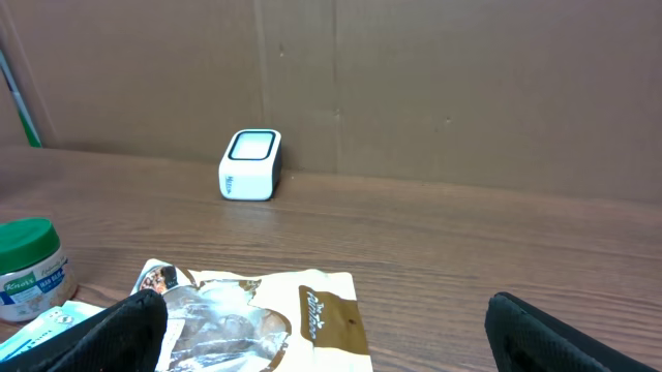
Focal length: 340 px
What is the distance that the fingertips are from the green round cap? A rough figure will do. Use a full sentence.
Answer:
Distance from the claw tips to the green round cap is estimated at 37 cm.
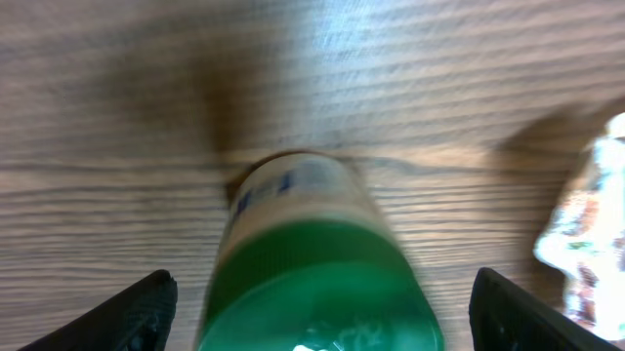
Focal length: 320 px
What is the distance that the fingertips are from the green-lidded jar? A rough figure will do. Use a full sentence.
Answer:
Distance from the claw tips to the green-lidded jar is estimated at 3 cm.
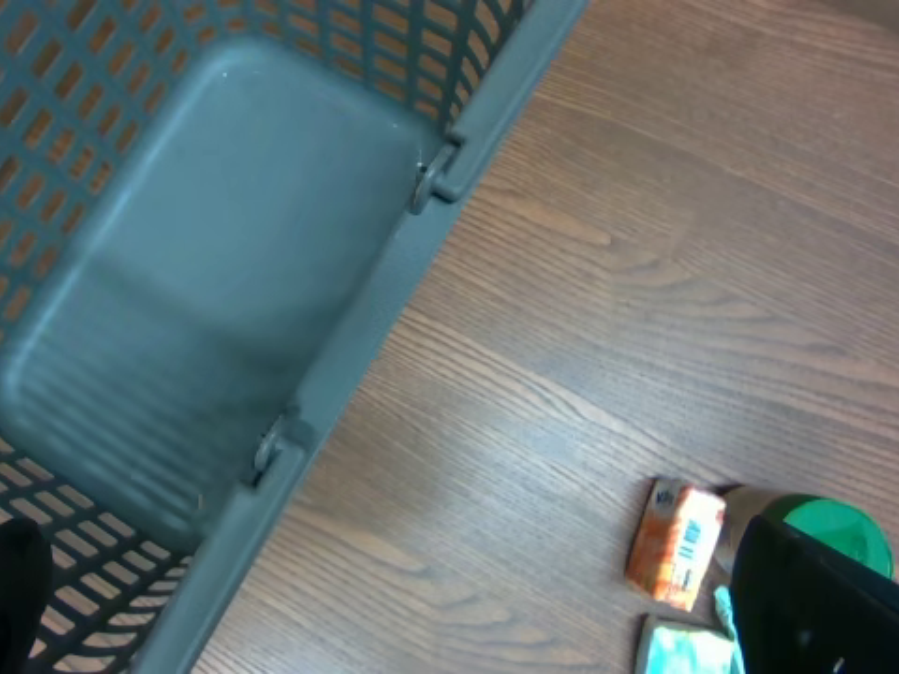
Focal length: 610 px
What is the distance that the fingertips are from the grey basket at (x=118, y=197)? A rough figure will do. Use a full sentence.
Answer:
Distance from the claw tips to the grey basket is estimated at 44 cm.
